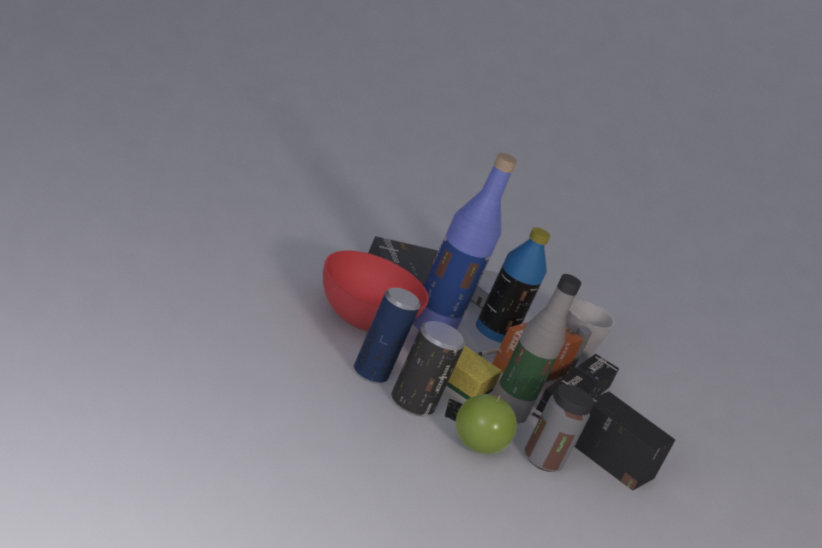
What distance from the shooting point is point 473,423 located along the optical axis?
2.243m

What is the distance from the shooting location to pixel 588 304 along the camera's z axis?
2.664 meters

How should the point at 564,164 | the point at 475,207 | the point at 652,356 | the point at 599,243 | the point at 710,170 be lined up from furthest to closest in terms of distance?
1. the point at 710,170
2. the point at 564,164
3. the point at 599,243
4. the point at 652,356
5. the point at 475,207

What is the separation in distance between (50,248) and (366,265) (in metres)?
0.487

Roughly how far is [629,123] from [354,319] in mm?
1530

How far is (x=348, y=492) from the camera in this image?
208.3 centimetres

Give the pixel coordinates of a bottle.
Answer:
[466,250]

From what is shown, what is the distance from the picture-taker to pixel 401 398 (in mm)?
2299

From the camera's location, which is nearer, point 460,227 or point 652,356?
point 460,227

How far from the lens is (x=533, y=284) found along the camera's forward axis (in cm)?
255.2

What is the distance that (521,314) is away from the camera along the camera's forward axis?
257.8 centimetres

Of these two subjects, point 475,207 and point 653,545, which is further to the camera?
point 475,207

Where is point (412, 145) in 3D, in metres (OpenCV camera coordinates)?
(0.002, -0.246, 3.167)

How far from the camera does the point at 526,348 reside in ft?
7.697

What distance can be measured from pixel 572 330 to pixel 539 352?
23.2 cm

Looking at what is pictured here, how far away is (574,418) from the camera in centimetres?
226.4

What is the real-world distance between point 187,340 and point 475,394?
0.428m

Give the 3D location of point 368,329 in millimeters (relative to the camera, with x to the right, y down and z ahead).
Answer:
(-62, 81, 2434)
